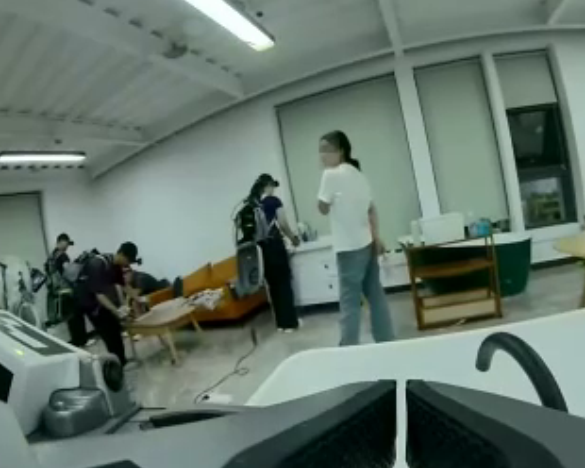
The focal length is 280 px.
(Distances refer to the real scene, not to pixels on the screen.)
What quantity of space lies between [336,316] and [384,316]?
3.532 ft

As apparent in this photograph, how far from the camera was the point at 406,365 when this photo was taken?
83.1 cm

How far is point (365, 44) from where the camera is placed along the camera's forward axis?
2.678 metres

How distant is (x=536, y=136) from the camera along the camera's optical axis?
2255mm

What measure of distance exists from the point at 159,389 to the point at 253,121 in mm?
3005

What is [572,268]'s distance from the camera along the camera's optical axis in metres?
1.942

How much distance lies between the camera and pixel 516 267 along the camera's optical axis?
1.885m

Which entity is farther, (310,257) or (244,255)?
(310,257)

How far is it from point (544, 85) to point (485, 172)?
1.274m

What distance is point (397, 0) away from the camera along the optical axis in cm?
205.9

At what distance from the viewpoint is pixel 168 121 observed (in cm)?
400.1

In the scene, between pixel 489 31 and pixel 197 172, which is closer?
pixel 489 31

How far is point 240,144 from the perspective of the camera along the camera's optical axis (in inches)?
147.29

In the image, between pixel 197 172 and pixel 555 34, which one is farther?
pixel 197 172

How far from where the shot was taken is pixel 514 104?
2.326 m

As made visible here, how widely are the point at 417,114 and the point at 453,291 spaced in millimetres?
1901

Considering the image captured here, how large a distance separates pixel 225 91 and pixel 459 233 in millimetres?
2864

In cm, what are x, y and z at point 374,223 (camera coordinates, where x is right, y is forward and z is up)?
(52.4, 182.2, 7.0)

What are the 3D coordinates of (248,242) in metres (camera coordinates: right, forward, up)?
(-0.371, 2.514, -0.070)

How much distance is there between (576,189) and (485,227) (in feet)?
5.676

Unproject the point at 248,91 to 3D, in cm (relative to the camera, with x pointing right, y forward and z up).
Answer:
(-59.4, 336.6, 165.4)
